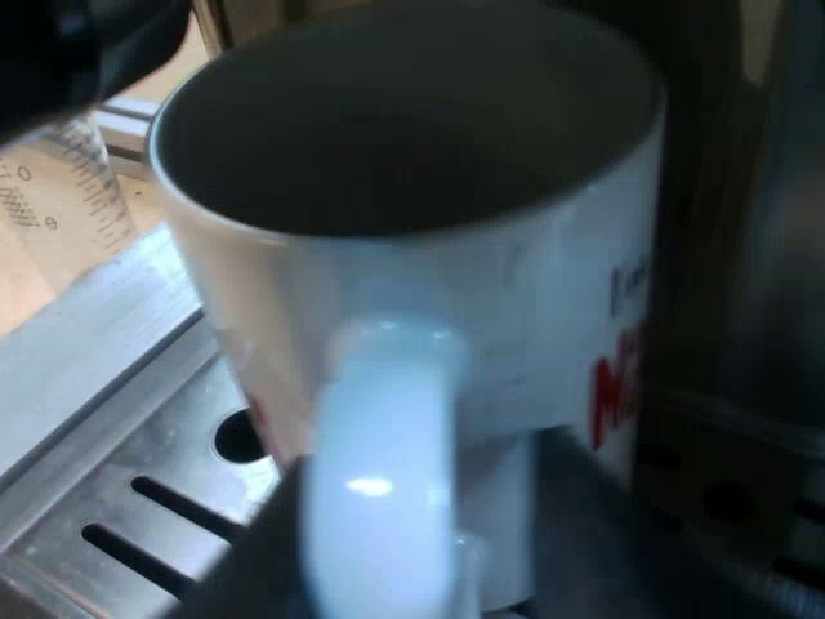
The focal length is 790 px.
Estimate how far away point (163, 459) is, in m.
0.199
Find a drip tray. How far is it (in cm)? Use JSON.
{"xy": [129, 457], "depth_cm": 20.2}
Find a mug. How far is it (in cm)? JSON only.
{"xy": [426, 206], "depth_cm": 17.2}
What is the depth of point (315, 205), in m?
0.162
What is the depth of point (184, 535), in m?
0.182
